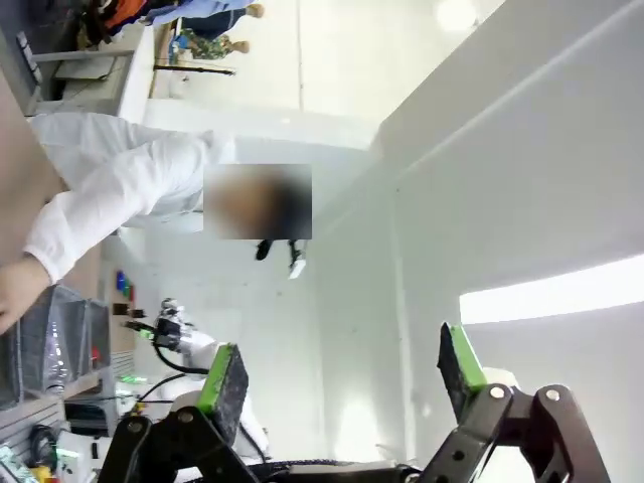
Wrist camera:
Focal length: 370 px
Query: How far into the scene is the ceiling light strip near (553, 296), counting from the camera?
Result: Roughly 1.28 m.
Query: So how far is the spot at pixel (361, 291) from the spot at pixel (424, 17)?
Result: approx 3.15 m
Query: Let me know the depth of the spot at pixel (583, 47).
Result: The camera is 1.00 m from the spot at pixel (583, 47).
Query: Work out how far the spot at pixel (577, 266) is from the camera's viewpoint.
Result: The depth is 1.18 m.
